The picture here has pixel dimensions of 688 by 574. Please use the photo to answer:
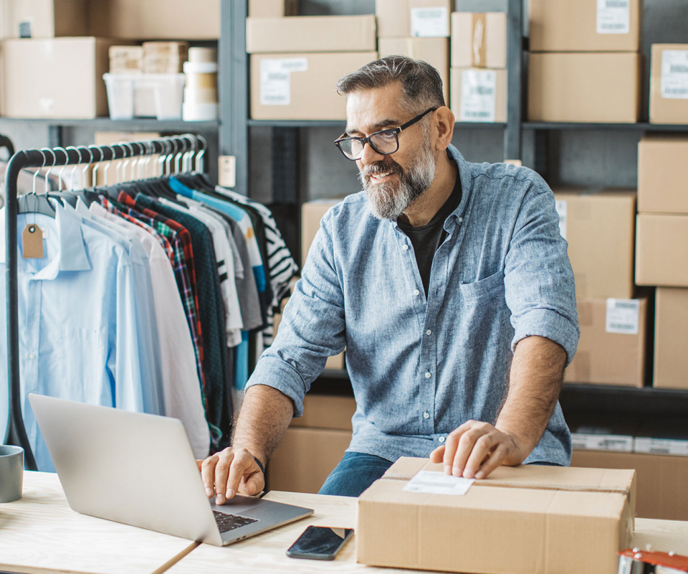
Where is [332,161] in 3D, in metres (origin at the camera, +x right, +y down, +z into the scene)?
(-0.04, -0.49, 3.28)

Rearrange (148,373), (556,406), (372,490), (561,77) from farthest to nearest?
(561,77) → (148,373) → (556,406) → (372,490)

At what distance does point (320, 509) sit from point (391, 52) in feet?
5.81

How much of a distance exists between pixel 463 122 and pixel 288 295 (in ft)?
2.67

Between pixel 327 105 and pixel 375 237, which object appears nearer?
pixel 375 237

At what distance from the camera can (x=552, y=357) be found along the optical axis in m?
1.46

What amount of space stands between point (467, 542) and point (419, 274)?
776 millimetres

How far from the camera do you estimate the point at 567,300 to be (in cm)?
153

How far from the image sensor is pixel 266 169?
334cm

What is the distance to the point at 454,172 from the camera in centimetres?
178

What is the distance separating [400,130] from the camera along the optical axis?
162 cm

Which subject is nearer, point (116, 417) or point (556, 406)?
point (116, 417)

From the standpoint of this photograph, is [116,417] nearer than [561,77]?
Yes

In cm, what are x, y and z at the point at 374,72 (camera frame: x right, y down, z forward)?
(6, -42, 163)

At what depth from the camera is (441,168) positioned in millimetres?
1738

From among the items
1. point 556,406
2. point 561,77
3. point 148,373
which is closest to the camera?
point 556,406

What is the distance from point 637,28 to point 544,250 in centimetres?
121

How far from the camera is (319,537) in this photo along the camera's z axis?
112 cm

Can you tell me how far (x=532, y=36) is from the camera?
253 centimetres

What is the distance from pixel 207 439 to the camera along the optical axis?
7.16ft

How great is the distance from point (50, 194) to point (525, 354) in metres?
1.23

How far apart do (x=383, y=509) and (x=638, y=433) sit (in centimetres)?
189

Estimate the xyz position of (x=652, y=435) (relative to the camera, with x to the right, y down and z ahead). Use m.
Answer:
(0.98, 0.47, 2.64)
